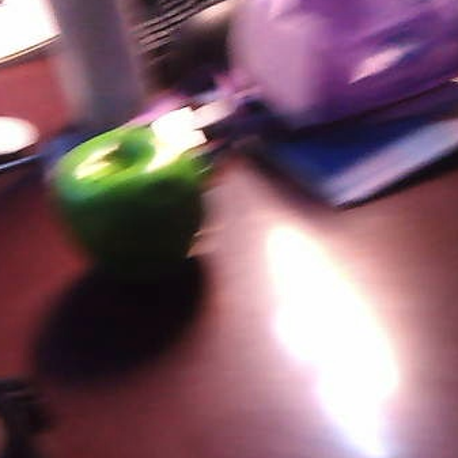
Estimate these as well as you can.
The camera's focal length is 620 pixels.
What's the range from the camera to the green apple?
287 mm

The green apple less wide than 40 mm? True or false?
false

